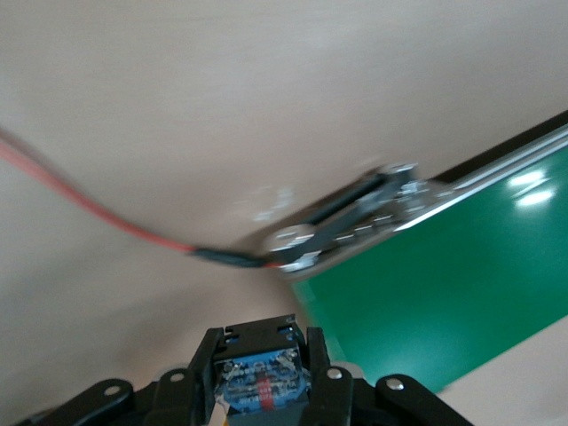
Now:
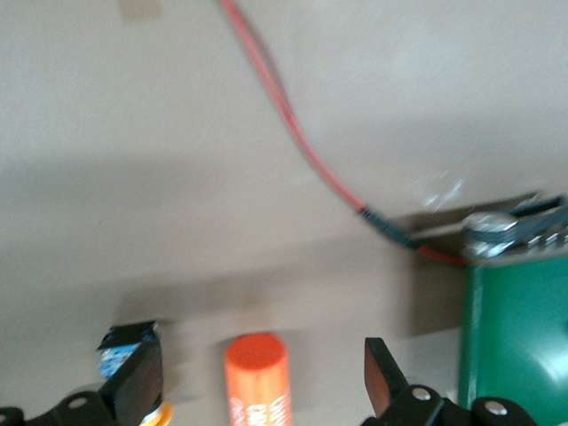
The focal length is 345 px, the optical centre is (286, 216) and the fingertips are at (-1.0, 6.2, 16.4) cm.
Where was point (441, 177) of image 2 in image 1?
[265, 191]
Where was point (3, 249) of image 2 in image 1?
out of view
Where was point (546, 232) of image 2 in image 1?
[350, 229]
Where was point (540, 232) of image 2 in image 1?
[342, 231]
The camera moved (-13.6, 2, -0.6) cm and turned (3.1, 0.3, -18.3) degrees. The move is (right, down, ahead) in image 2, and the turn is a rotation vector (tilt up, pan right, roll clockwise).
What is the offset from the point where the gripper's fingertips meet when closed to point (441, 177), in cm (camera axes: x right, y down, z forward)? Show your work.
In image 1: (265, 191)
Lens distortion: small
Without the rotation = (265, 191) rotated by (-3.1, -0.3, 18.3) degrees = (269, 204)
Disparity in x = 269 - 441 = -172 px
Pixels from centre = 269 - 286 = -17 px
Depth = (focal length * move right - pixels from centre * move ahead) / disparity = (345 * (-13.6) - (-17) * (-0.6)) / (-172) = (-4692 - 10.2) / (-172) = -4702.2 / (-172) = 27.3 cm
Right of the camera = (x - centre x) * depth / focal length = (441 - 286) * 27.3 / 345 = 12.3 cm
Down from the camera = (y - centre y) * depth / focal length = (177 - 216) * 27.3 / 345 = -3.1 cm
Offset = (right, down, depth) - fingertips = (12.3, -3.1, 27.3) - (-1.0, 6.2, 16.4) = (13.3, -9.3, 10.9) cm
Is that point where the fingertips would close? no
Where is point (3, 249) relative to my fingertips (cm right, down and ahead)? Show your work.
In image 1: out of view, so can't triangulate
Depth by eye: about 22.5 cm
Right of the camera: about -18.7 cm
Down from the camera: about 2.2 cm
Offset = (right, down, depth) - fingertips = (-18.7, 2.2, 22.5) - (-1.0, 6.2, 16.4) = (-17.7, -4.0, 6.1) cm
Is that point where the fingertips would close? no
